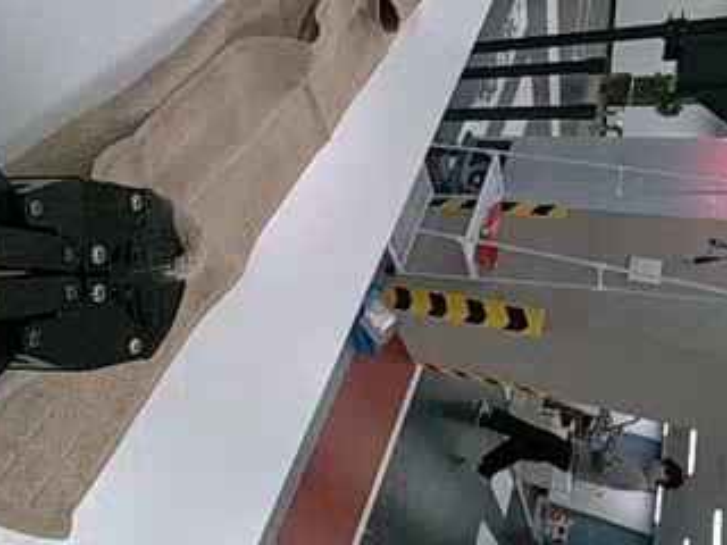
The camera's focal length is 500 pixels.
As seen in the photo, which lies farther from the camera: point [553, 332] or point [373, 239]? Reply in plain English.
Comparing point [553, 332] with point [373, 239], the object at greater depth is point [553, 332].

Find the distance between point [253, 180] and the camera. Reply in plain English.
From where the picture was taken, point [253, 180] is about 0.43 m away.

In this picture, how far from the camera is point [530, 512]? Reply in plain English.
The estimated depth of point [530, 512] from the camera is 10.65 m.

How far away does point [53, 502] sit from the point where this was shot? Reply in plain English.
Looking through the camera, point [53, 502] is about 0.30 m away.

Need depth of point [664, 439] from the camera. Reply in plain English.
The picture puts point [664, 439] at a depth of 11.84 m.

